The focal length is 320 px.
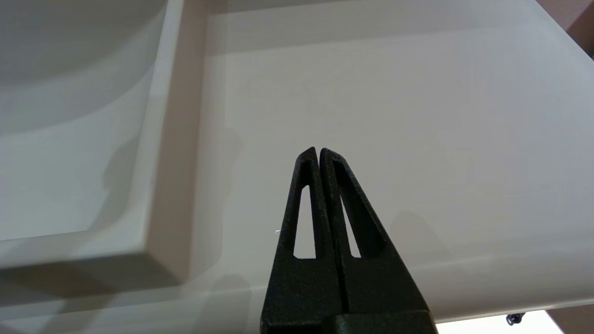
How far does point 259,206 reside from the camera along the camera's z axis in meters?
0.24

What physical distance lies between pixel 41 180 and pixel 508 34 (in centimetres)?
47.6

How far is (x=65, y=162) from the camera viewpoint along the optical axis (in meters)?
0.31

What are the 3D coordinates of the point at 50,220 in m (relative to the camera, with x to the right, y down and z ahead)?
(-0.209, 0.046, 0.269)

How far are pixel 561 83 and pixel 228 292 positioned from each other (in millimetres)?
329

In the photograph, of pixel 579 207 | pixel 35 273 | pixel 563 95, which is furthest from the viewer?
pixel 563 95

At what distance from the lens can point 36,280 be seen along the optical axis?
0.18 meters

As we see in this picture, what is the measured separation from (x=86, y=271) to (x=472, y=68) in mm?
344

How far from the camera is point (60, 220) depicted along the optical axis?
0.879 feet

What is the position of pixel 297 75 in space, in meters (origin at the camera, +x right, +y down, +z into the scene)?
(0.001, -0.088, 0.311)

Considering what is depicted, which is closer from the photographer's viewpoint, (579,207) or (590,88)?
(579,207)

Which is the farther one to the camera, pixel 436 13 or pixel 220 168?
pixel 436 13

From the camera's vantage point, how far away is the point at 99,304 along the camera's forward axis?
0.664 feet

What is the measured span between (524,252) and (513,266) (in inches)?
0.55

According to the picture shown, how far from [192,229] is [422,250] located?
6.31 inches

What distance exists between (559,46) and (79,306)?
45.6 cm

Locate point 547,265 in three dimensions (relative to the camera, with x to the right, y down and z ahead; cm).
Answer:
(16.1, 6.3, 20.1)

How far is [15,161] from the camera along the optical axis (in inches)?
12.54

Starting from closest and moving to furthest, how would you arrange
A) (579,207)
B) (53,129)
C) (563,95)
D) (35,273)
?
(35,273) → (579,207) → (563,95) → (53,129)

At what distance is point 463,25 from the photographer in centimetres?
33.4

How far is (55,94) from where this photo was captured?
1.226ft

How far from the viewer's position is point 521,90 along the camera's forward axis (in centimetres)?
28.1

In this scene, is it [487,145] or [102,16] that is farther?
[102,16]
